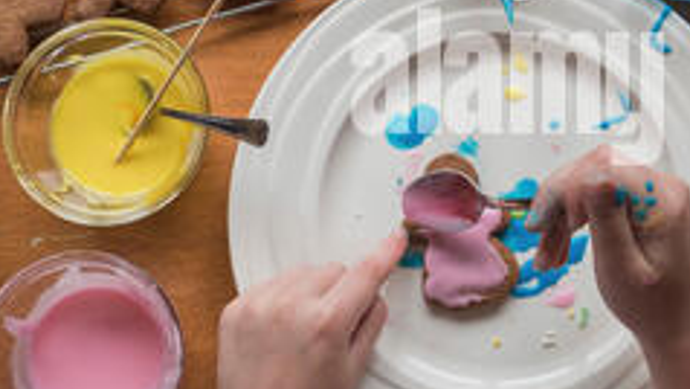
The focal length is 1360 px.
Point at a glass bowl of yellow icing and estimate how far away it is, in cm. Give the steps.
Position in the image: (100, 120)
Edges: (79, 222), (126, 21)
Size in pixels = sqrt((126 - 79)^2 + (222 - 21)^2) = 206 px
Physical size ≈ 10.5 cm
Distance = focal length * physical size / size in pixels = 1360 * 10.5 / 206 = 69.3 cm
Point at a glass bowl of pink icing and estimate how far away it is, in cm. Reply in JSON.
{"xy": [76, 358], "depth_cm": 69.4}
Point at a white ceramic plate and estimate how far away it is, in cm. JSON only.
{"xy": [514, 346], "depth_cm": 69.6}
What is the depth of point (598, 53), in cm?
69.9
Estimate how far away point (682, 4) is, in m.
0.71
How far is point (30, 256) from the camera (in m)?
0.71
